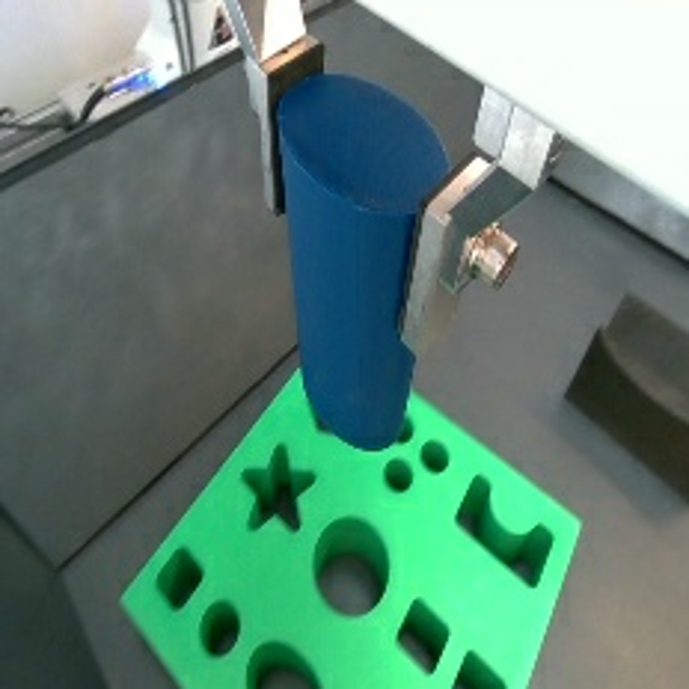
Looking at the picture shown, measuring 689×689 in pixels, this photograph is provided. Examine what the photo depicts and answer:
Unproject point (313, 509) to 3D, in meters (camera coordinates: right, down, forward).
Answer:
(-0.023, 0.090, 0.338)

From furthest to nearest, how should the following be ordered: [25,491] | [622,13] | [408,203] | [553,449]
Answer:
[553,449] → [25,491] → [408,203] → [622,13]

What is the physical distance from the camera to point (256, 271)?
1.460 ft

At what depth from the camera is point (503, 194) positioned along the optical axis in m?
0.10

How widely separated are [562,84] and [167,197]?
0.38m

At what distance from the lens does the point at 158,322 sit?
1.298ft

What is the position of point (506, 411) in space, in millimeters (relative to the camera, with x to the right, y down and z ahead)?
(152, 47, 444)

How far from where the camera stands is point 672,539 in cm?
38.6

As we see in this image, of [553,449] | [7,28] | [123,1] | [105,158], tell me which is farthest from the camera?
[123,1]

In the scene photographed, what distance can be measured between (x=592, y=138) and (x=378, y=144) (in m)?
0.07

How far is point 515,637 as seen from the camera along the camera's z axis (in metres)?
0.30

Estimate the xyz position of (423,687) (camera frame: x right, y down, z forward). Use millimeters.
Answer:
(48, 157, 283)

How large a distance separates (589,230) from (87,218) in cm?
55.0

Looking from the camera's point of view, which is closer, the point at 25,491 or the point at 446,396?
the point at 25,491

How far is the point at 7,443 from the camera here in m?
0.34

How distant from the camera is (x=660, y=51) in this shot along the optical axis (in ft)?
0.20

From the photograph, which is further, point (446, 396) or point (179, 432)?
point (446, 396)

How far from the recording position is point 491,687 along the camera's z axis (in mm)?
299

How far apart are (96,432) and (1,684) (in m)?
0.15

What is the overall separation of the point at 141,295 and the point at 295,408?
0.494 feet

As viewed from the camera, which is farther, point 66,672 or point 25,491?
point 25,491

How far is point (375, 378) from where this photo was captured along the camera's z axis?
6.22 inches

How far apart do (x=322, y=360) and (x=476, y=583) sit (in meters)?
0.22
